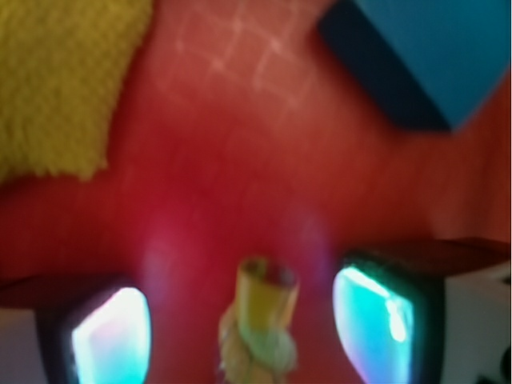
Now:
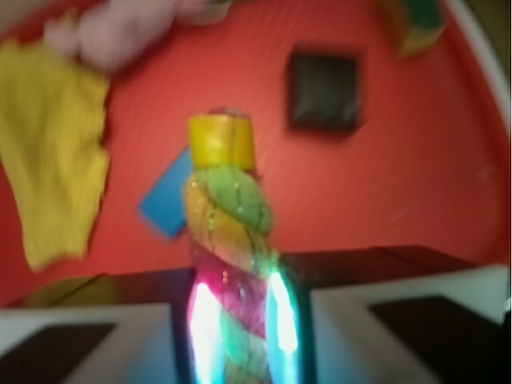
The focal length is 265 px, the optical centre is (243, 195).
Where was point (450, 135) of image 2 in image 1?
out of view
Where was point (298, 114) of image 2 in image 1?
moved
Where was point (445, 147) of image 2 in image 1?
out of view
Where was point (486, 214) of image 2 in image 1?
out of view
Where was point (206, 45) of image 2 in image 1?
out of view
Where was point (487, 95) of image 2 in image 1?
out of view
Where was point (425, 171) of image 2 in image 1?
out of view
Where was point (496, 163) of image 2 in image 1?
out of view
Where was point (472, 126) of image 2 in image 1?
out of view
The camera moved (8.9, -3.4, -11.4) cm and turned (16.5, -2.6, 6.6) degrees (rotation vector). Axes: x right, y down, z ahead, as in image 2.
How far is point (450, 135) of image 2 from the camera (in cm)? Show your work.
In image 1: out of view, so can't triangulate
Depth ≈ 16.9 cm
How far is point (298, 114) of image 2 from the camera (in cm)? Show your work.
In image 1: it moved, so can't triangulate
Depth ≈ 15.7 cm
